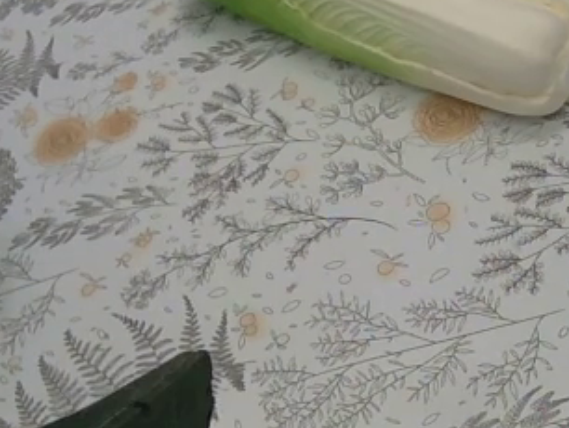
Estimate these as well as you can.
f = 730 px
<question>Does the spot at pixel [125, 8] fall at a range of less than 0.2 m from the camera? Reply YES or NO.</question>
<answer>NO</answer>
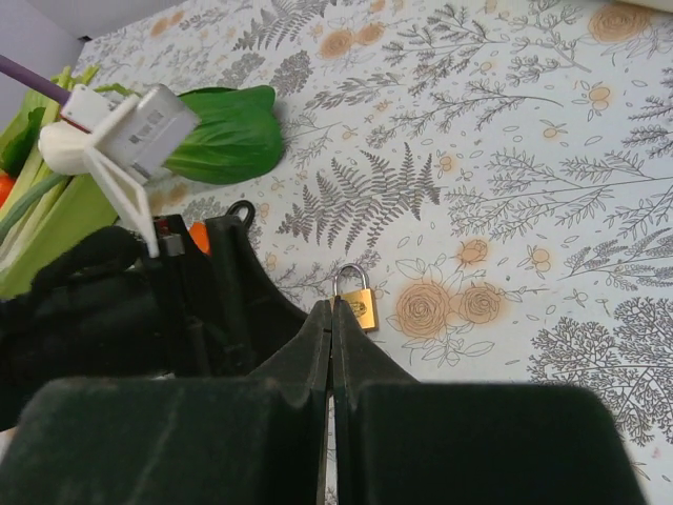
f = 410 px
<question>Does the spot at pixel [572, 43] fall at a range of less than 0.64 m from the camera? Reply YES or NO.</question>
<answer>YES</answer>
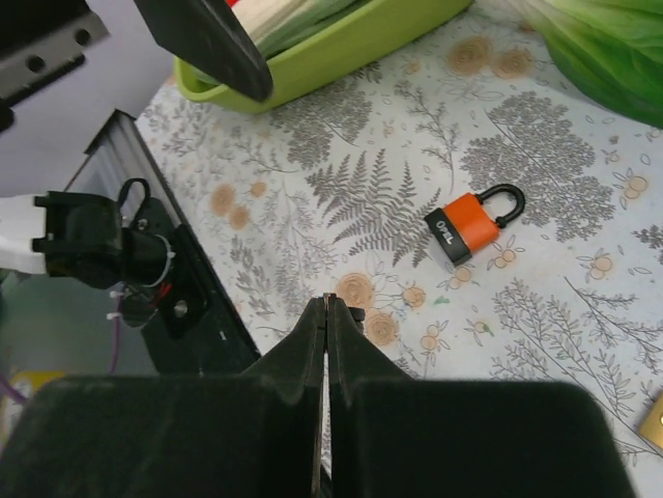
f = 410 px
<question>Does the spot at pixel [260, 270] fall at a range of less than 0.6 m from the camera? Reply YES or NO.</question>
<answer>YES</answer>
